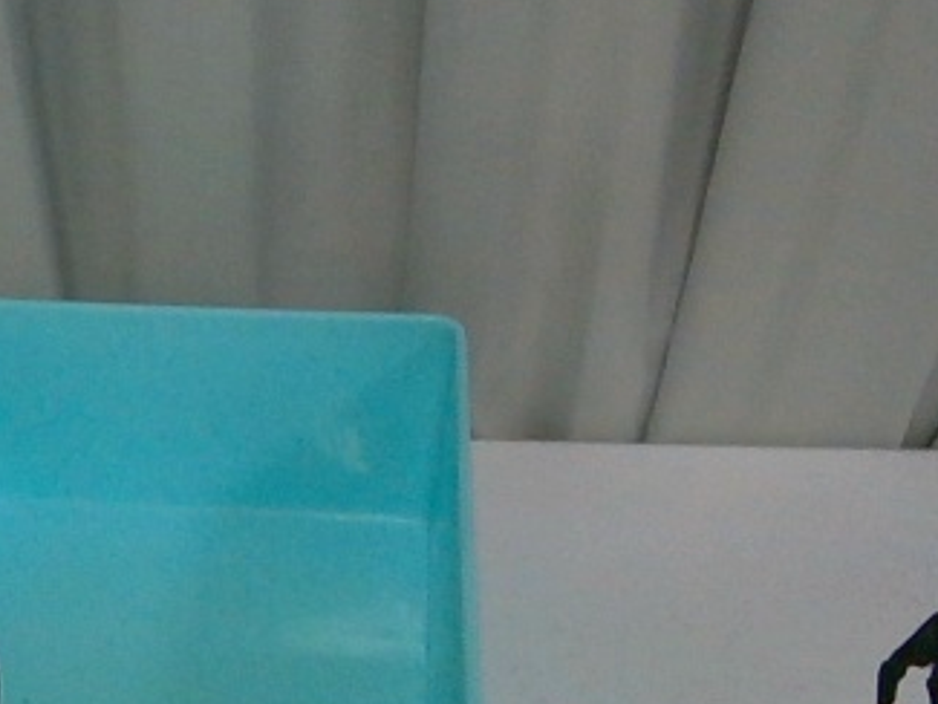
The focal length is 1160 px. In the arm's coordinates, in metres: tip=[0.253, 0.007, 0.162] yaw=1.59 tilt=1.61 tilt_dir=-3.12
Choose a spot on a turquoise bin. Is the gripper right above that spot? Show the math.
Turquoise bin: at (200, 515)
Going straight down, the gripper lands: below the image
Error right in the image ≈ -0.066 m
Error up in the image ≈ 0.362 m
Image right, in the arm's axes = (cos(yaw), sin(yaw)) = (cos(1.59), sin(1.59)) = (-0.019, 1.000)
Image up, in the arm's axes = (-sin(yaw), cos(yaw)) = (-1.000, -0.019)
Move = error right × image right + error up × image up = -0.066 × (-0.019, 1.000) + 0.362 × (-1.000, -0.019) = (-0.361, -0.073) m
Target = tip + move = (0.253, 0.007) + (-0.361, -0.073) = (-0.108, -0.066) m
Length of the move = √((-0.361)² + (-0.073)²) = 0.368 m
Lined up (within 0.02 m)? 0.368 ≥ 0.02, so no
